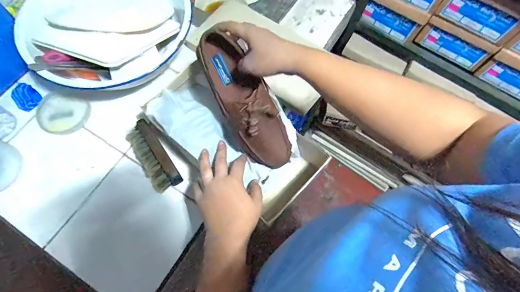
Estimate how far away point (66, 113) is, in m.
0.573
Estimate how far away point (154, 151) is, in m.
0.516
